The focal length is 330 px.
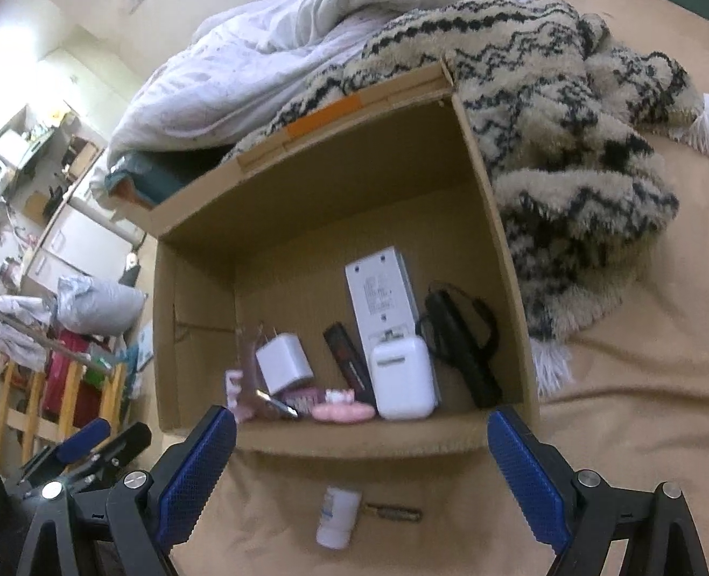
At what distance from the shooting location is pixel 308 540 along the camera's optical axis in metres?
0.210

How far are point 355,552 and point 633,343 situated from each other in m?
0.254

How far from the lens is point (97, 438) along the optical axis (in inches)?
7.54

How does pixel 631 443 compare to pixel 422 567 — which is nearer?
pixel 631 443

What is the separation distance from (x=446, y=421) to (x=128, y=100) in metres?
3.873

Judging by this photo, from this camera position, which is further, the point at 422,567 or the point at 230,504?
the point at 230,504

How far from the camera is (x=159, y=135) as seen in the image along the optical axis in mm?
476

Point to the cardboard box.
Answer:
(496, 247)

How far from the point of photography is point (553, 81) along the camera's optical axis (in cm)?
21.6

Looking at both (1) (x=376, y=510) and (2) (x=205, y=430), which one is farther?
(1) (x=376, y=510)

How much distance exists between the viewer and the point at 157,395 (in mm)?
241

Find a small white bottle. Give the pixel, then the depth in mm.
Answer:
[338,515], 196 mm

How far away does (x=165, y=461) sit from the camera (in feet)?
0.239

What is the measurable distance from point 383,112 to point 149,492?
20.4 cm

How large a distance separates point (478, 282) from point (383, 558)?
0.217 meters

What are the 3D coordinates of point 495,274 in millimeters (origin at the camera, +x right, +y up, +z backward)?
(102, 11, -225)

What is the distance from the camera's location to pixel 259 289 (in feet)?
1.107

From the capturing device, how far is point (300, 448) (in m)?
0.166

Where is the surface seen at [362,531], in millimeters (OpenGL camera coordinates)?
(5, -180, -198)
